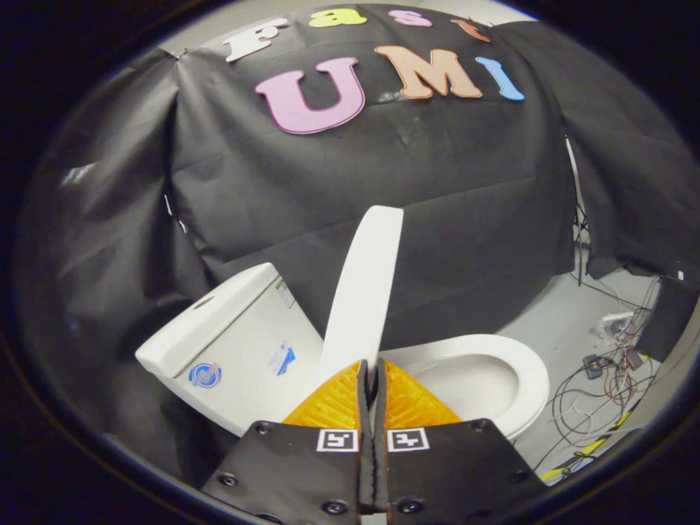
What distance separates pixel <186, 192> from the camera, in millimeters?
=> 579 mm
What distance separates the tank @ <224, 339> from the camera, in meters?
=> 0.292 m
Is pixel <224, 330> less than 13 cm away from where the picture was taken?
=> No
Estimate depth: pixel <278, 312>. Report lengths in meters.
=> 0.436 m
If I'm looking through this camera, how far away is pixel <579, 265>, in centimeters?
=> 85.8 cm
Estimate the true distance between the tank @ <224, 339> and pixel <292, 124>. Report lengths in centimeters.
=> 64.3 cm
